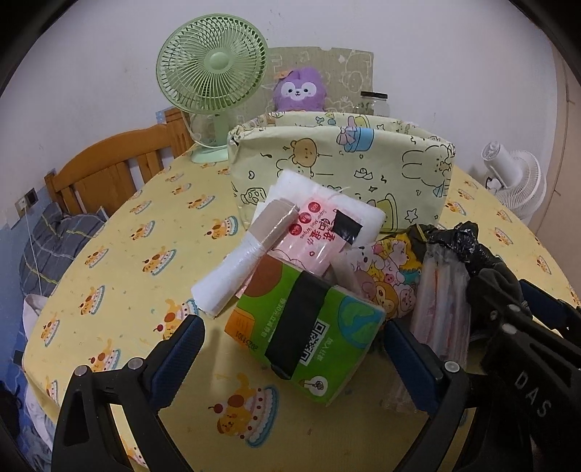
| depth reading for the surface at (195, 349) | 9.6 cm |
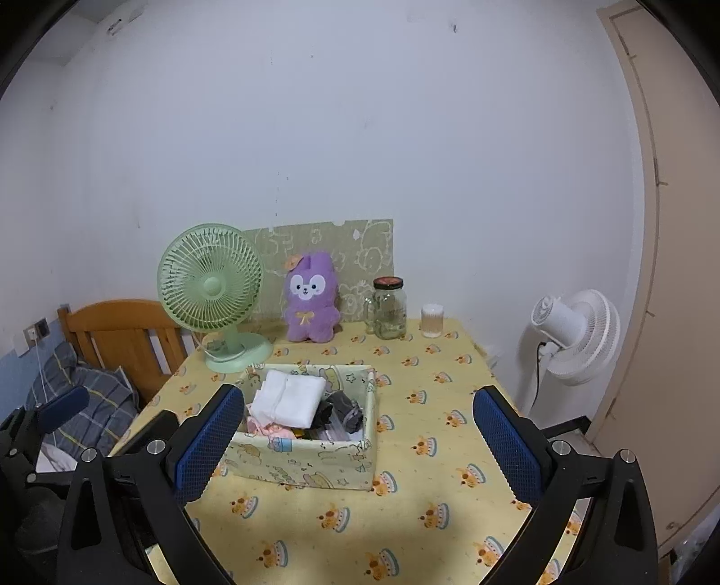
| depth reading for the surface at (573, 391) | 92.0 cm |
